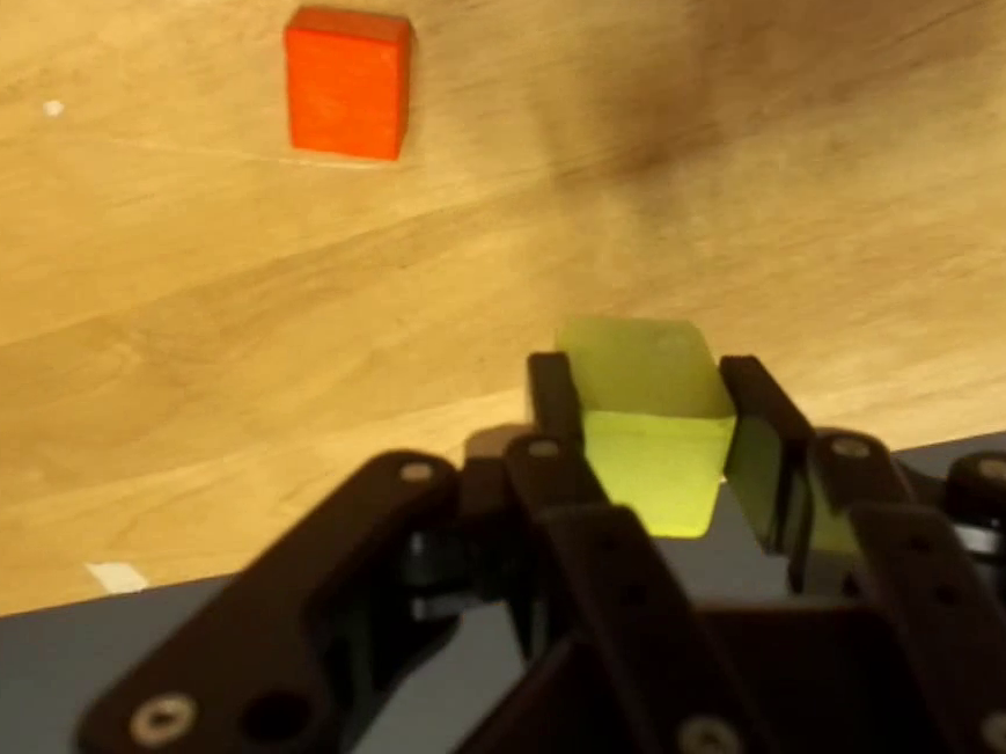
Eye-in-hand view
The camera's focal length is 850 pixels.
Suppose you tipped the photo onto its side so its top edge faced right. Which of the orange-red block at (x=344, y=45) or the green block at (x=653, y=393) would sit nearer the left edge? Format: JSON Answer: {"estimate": "the green block"}
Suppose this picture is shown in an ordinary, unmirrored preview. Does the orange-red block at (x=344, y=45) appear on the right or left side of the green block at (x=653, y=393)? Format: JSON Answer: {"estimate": "left"}
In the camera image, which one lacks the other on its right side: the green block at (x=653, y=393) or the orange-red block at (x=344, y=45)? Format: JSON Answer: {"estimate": "the green block"}
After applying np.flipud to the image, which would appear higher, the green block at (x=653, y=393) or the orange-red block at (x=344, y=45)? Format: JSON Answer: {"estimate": "the green block"}
